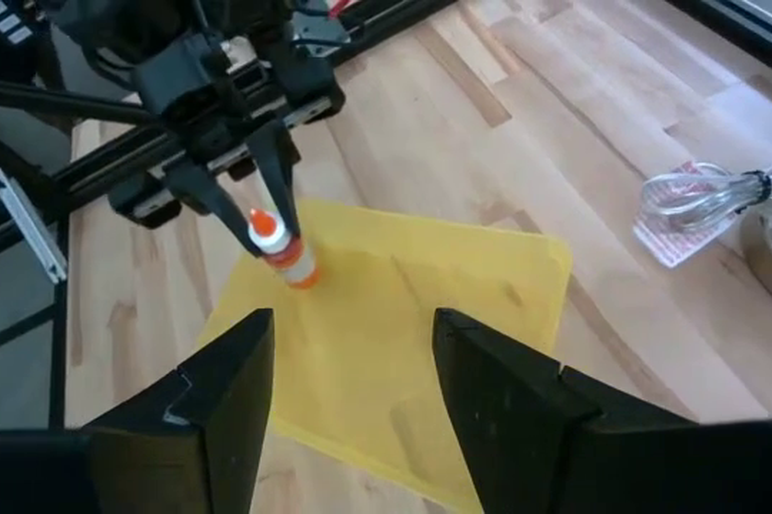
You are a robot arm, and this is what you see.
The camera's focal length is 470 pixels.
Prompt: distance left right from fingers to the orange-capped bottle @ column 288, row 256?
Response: About 1.3in left.

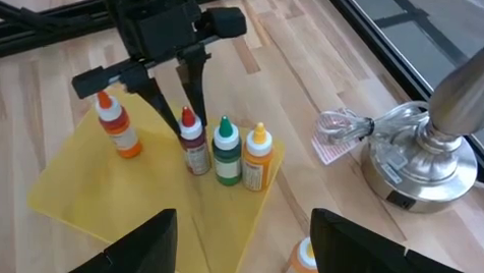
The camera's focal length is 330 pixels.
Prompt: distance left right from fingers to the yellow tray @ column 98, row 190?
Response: About 6.8in left.

